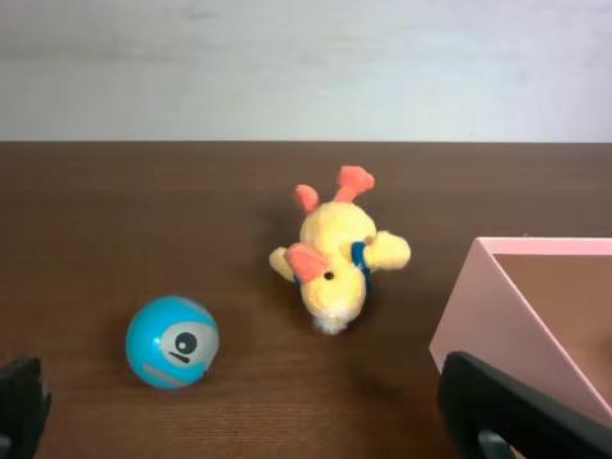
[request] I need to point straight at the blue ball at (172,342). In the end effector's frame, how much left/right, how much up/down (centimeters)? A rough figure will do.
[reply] left by 4 cm and down by 9 cm
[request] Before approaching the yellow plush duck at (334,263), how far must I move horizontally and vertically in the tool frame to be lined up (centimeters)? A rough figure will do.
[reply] right by 7 cm and down by 9 cm
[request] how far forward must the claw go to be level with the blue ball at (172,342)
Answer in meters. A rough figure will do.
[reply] roughly 0.12 m
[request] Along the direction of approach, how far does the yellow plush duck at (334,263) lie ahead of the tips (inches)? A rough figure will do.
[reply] roughly 8 in
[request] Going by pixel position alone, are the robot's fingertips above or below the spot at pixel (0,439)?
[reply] above
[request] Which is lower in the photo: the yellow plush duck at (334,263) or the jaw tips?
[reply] the jaw tips
